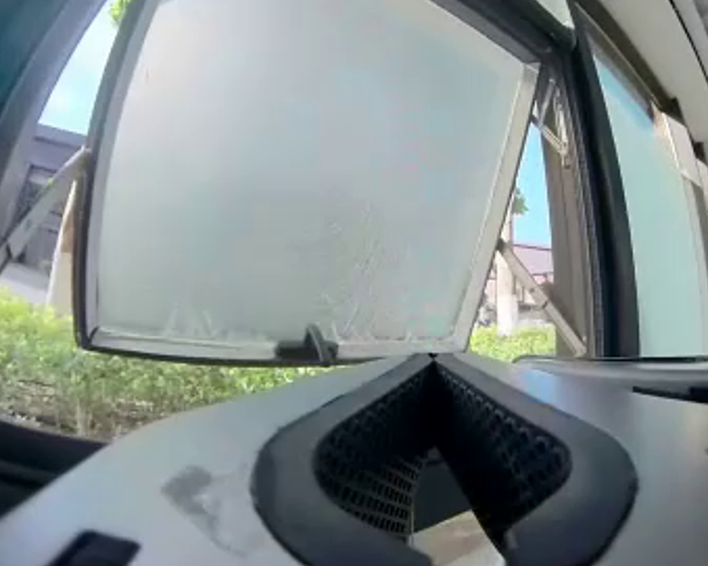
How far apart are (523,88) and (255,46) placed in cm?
61.1

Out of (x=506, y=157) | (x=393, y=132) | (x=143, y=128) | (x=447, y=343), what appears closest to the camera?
(x=143, y=128)

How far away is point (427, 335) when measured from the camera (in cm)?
76.2

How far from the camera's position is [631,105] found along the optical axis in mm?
908

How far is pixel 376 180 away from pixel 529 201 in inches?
14.26

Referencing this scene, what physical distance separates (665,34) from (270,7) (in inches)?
76.88

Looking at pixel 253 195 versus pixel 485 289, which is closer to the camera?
pixel 253 195

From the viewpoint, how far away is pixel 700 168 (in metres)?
1.560

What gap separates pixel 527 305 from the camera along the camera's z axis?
633 mm

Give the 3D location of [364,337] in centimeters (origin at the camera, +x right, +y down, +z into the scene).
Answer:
(2.1, 11.6, 69.6)

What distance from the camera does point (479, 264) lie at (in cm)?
72.5

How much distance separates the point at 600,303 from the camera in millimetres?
465

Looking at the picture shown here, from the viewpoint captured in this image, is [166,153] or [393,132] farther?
[393,132]

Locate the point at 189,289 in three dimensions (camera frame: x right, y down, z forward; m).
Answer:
(-0.281, 0.019, 0.541)

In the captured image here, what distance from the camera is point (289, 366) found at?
618 millimetres

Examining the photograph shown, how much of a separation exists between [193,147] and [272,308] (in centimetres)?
30.7

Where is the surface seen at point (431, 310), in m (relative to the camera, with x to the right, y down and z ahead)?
(0.179, 0.068, 0.743)

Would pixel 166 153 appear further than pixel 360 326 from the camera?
No

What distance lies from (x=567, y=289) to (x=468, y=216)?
0.275 metres

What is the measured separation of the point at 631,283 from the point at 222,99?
31.36 inches

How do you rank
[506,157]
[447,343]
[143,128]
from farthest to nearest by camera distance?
[447,343]
[506,157]
[143,128]

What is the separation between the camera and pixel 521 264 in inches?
25.54

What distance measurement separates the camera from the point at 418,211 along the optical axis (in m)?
0.637
